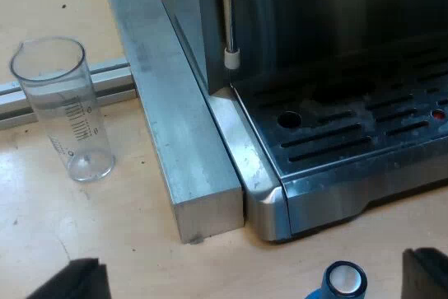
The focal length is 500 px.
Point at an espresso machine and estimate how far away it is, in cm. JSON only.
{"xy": [360, 68], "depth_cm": 43.2}
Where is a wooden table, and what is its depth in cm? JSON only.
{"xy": [22, 217], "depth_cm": 40.9}
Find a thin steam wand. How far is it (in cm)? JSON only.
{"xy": [231, 48], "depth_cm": 38.8}
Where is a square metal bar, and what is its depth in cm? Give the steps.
Location: (179, 134)
Edges: (143, 108), (200, 90)
Size in pixels = √((200 - 143)² + (108 - 90)²) = 60 px
True size ≈ 5.0 cm
Depth = focal length × true size / size in pixels = 500 × 5.0 / 60 = 41.7 cm
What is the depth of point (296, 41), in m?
0.413
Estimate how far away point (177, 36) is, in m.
0.480
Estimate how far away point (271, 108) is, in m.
0.401
